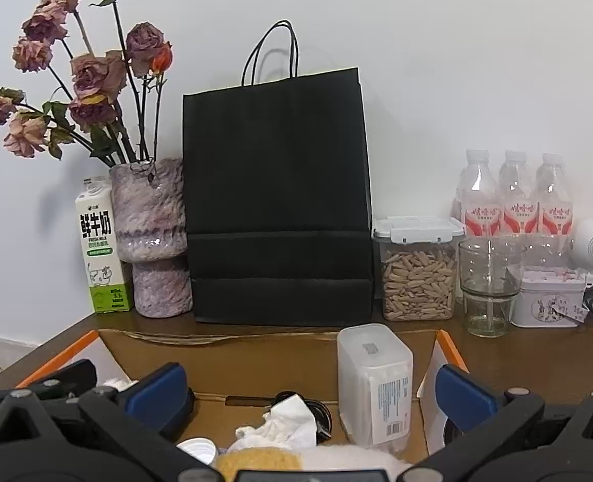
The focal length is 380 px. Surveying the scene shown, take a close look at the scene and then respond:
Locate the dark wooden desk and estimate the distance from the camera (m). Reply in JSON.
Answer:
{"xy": [569, 367], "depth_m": 0.321}

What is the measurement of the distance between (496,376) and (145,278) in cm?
50.5

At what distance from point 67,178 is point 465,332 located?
2.609 ft

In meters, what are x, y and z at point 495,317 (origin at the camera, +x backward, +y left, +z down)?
(-0.427, -0.249, 0.092)

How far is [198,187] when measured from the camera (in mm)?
524

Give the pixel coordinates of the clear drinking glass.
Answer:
[487,290]

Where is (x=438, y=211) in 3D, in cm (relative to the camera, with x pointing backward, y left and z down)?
(-56.3, -21.8, -4.8)

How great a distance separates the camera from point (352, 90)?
44.0 cm

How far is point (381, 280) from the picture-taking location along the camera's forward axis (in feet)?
1.707

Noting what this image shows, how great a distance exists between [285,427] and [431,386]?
133 mm

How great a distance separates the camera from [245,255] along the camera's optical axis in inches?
20.52

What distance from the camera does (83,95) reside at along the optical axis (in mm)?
420

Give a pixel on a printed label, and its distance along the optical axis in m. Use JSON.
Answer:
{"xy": [376, 382], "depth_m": 0.232}

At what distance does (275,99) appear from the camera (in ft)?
1.579

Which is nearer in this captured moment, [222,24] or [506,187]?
[506,187]

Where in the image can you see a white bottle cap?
(199, 450)

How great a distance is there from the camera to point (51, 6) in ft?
1.197

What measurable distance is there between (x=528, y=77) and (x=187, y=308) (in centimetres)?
66.4

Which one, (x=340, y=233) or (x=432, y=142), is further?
(x=432, y=142)

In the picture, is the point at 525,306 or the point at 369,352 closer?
the point at 369,352

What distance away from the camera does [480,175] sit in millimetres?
501
